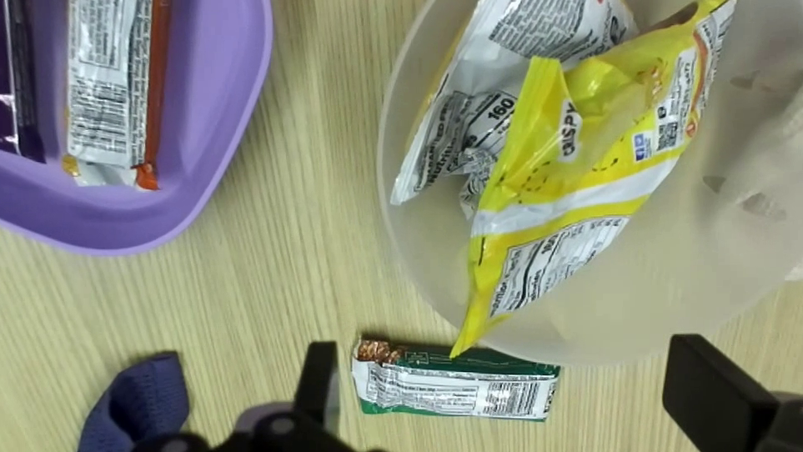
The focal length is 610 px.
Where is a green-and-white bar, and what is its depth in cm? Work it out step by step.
Location: (459, 385)
Edges: (352, 372), (553, 397)
Size in pixels = √((553 − 352)² + (397 − 372)²) = 203 px
Actual size ≈ 12.6 cm
Depth = focal length × actual size / size in pixels = 610 × 12.6 / 203 = 37.9 cm
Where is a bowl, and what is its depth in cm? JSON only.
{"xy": [684, 266], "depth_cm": 32.8}
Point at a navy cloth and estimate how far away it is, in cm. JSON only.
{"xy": [123, 408], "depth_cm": 37.4}
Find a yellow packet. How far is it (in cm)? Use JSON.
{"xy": [583, 192], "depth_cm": 22.5}
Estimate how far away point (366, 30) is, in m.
0.299
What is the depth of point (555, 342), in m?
0.297
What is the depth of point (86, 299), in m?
0.355
